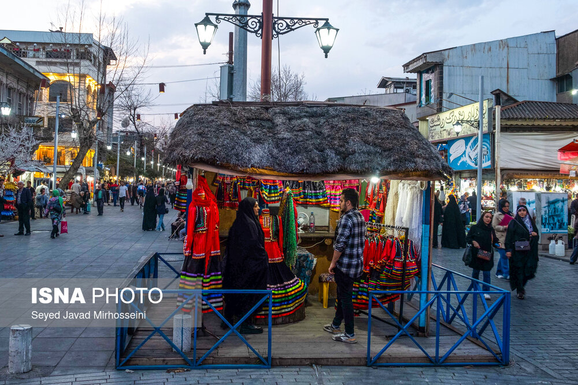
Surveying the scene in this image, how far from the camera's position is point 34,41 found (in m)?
55.6

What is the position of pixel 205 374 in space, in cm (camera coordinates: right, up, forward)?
(-90, -196, 515)

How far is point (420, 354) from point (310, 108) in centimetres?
389

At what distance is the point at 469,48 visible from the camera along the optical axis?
29156 millimetres

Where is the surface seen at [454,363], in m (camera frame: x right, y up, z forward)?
(1.96, -2.02, 5.68)

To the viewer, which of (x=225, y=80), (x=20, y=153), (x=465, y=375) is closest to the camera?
(x=465, y=375)

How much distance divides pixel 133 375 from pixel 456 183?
22.7 meters

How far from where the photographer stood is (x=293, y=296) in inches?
279

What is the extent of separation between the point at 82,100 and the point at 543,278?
84.5ft

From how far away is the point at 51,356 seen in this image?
5617 millimetres

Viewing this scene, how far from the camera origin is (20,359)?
5043 millimetres

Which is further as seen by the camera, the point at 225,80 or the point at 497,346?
the point at 225,80

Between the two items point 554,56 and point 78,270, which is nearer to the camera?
point 78,270

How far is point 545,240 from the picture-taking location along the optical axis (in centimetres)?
1631

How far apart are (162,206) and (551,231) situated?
14.7m

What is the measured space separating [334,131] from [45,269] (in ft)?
25.1

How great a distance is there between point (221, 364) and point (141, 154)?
64058 mm

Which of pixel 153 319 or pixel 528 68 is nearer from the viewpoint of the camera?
pixel 153 319

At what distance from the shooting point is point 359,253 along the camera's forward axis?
6.06m

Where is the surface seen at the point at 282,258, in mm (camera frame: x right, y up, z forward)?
(-100, -995, 7191)

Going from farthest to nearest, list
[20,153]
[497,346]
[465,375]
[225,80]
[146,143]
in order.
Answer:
1. [146,143]
2. [20,153]
3. [225,80]
4. [497,346]
5. [465,375]

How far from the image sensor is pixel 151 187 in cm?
1972

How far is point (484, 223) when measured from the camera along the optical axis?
29.8ft
